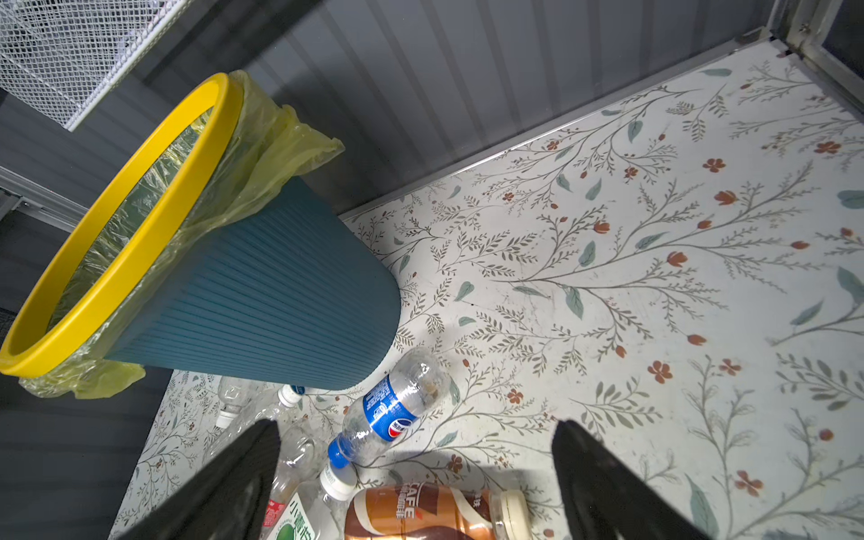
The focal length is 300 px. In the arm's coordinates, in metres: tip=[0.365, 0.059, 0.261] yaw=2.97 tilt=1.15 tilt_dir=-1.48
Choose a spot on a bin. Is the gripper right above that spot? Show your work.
Bin: pixel (261, 304)
Going straight down, the gripper lands at: (549, 469)
Gap right in the picture ≈ -0.175 m
Gap up in the picture ≈ 0.110 m
Picture right, in the arm's axes = (cos(yaw), sin(yaw)) = (cos(2.97), sin(2.97)) = (-0.985, 0.171)
Picture up, in the arm's axes = (-sin(yaw), cos(yaw)) = (-0.171, -0.985)
Move = gap right · picture right + gap up · picture up = -0.175 · (-0.985, 0.171) + 0.110 · (-0.171, -0.985) = (0.154, -0.138) m
Target = tip + move = (0.365, 0.059) + (0.154, -0.138) = (0.519, -0.079) m
Length of the move = √(0.154² + (-0.138)²) = 0.207 m
Lined up (within 0.02 m)? 0.207 ≥ 0.02, so no
